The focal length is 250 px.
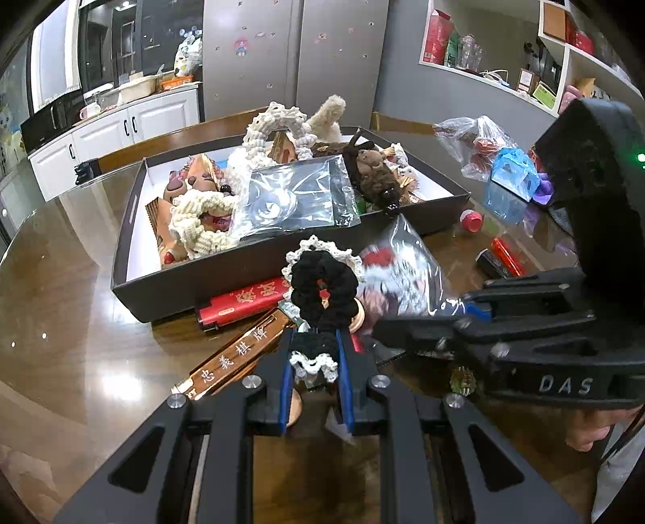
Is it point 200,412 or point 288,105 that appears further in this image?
point 288,105

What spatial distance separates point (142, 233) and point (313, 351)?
7.51 inches

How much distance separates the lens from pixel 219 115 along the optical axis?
0.925m

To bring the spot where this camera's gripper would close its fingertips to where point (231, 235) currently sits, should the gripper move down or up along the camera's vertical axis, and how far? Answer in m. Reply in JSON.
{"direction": "up", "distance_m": 0.057}

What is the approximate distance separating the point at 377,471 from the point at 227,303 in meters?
0.132

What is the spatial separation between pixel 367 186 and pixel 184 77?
1673 millimetres

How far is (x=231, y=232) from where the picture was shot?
0.152 meters

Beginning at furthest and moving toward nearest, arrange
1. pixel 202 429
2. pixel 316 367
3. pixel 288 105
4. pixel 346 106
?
pixel 346 106, pixel 288 105, pixel 316 367, pixel 202 429

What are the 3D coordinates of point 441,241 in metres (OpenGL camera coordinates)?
(0.126, 0.029, -0.226)

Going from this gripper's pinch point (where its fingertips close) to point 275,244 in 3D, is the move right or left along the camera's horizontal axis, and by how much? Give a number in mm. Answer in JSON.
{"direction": "left", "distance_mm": 24}

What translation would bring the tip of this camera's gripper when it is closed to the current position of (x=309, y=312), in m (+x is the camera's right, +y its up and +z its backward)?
(-0.003, 0.014, 0.009)

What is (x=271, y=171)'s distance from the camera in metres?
0.166

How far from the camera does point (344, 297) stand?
0.380 feet

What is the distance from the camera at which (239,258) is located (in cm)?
13.7

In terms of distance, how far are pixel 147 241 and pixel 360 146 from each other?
200mm

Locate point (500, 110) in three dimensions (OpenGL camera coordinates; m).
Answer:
(0.703, 0.607, -0.592)

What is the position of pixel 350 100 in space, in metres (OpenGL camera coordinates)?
(0.184, 0.907, -1.093)

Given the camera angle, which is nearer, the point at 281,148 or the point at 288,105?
the point at 281,148

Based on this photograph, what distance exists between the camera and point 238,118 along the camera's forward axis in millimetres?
444

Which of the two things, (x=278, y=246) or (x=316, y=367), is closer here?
(x=316, y=367)

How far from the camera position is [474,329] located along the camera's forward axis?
0.081 m

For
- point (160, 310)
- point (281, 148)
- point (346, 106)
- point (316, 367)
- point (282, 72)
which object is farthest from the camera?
point (346, 106)

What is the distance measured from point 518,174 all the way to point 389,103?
105.7 centimetres

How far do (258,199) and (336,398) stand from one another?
13.0 centimetres

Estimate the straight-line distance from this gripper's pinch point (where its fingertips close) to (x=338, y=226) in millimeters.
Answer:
60

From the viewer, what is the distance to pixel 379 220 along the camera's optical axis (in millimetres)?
173

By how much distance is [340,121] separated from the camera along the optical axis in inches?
46.18
